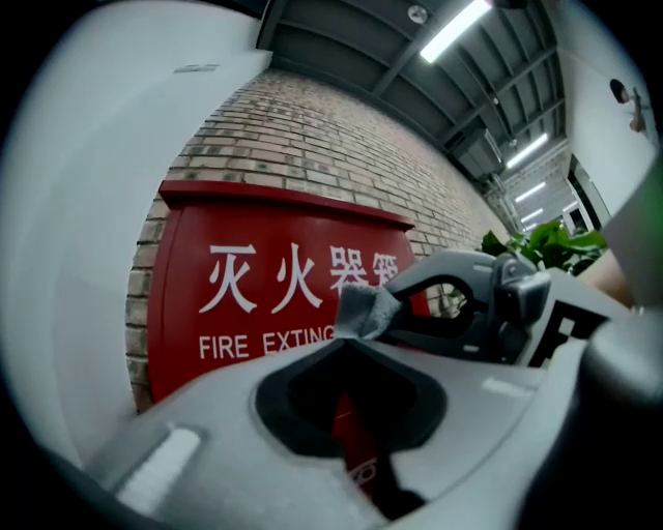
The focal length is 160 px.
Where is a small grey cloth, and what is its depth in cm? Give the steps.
Position in the image: (367, 310)
Edge pixels: (337, 309), (393, 316)
Apparent span = √((393 - 337)² + (316 - 309)²) = 56 px
Real span ≈ 4.8 cm
Distance = focal length · real span / apparent span = 160 · 4.8 / 56 = 13.7 cm
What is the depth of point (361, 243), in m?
0.20
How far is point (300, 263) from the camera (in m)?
0.15
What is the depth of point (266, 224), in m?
0.15
